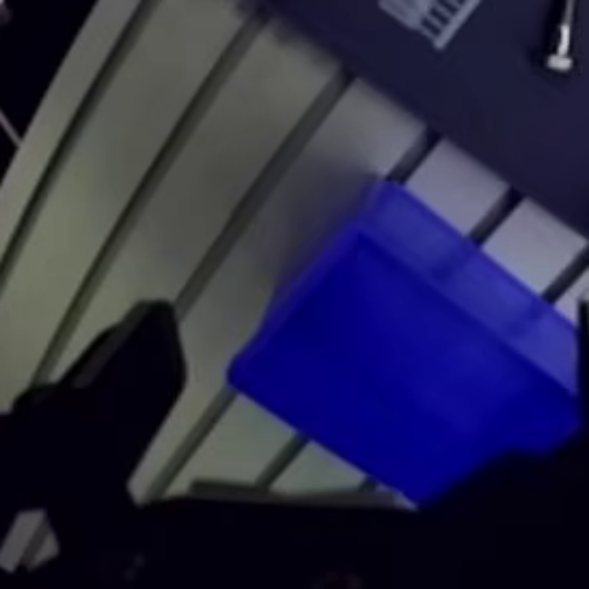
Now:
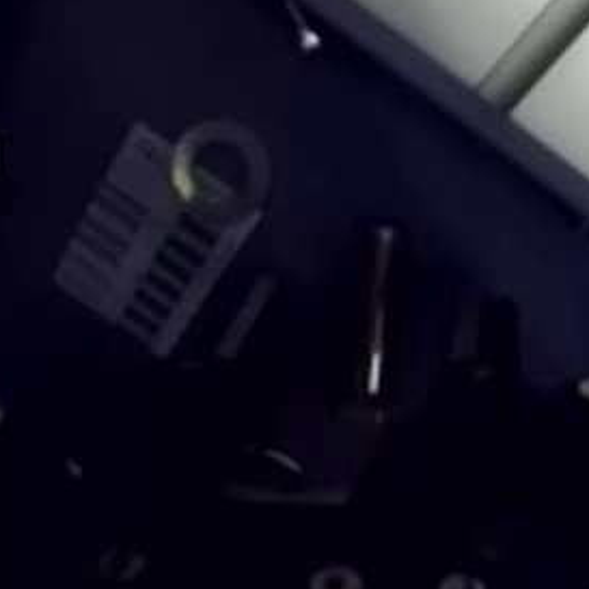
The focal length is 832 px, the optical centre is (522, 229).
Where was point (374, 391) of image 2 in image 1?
[564, 50]
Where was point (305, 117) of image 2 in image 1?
out of view
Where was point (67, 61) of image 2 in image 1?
out of view
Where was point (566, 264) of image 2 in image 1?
out of view
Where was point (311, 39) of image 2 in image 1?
out of view
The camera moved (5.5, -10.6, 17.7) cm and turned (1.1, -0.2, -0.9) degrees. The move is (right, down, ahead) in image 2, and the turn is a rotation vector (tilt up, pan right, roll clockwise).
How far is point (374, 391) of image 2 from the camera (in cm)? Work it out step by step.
Same point in image 1: (564, 50)
Lens distortion: small
Without the rotation = (564, 50) rotated by (-1.1, 0.2, 0.9) degrees = (569, 67)
Parallax in y = 67 - 391 = -324 px
Pixels from centre = 67 - 229 = -162 px
Depth = (focal length × move down - pixels from centre × move ahead) / parallax = (832 × (-10.6) - (-162) × 17.7) / (-324) = (-8819.2 - (-2867.4)) / (-324) = -5951.8 / (-324) = 18.4 cm
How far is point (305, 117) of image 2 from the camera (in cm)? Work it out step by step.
Same point in image 1: out of view, so can't triangulate
Depth ≈ 17.0 cm
